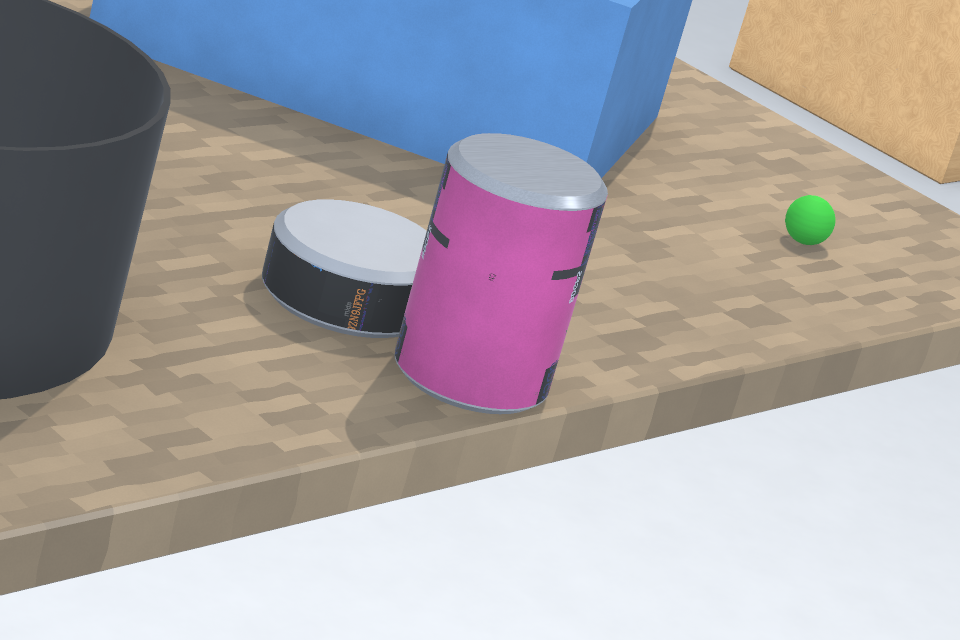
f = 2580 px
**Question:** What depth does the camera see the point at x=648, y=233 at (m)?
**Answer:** 1.42

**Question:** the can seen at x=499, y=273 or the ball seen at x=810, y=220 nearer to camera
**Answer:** can

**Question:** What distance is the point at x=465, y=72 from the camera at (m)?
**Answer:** 1.42

